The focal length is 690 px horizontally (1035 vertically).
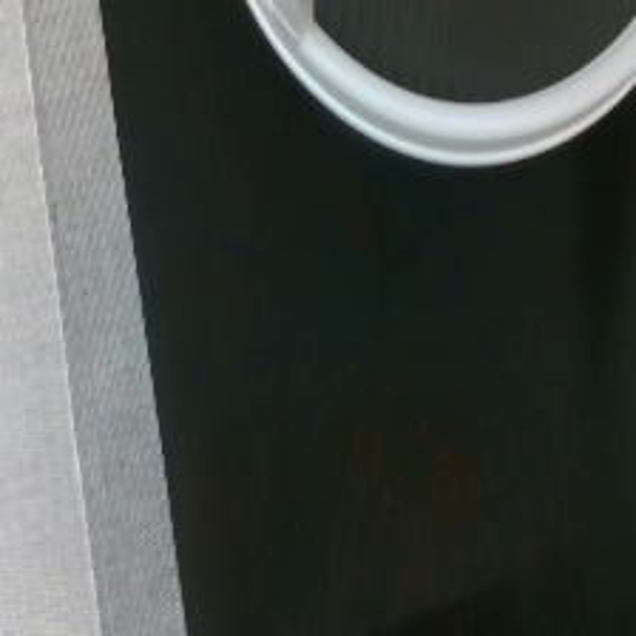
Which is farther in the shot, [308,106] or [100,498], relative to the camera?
[308,106]

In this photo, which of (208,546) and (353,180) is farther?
(353,180)

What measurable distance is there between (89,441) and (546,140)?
10.51 inches

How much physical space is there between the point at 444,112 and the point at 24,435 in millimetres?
248

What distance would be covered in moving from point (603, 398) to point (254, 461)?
0.188 m

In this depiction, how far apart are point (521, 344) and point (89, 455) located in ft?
0.764

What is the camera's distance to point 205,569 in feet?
1.186

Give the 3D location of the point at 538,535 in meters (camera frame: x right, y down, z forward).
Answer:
(0.110, 0.076, 0.369)

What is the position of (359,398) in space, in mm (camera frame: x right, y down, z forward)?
(17, 29, 374)

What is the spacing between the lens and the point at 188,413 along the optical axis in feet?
1.213

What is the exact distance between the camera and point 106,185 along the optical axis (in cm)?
38.2

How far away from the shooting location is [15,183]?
380mm

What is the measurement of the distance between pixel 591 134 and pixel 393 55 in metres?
0.115

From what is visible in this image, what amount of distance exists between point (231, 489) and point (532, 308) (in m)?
0.175

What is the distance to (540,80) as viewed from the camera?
0.392 metres

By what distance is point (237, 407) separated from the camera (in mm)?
371

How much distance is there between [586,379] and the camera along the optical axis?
0.379 metres

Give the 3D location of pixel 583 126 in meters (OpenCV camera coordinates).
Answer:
(0.140, -0.070, 0.385)

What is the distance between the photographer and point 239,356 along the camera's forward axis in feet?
1.227

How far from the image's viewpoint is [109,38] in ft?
1.280
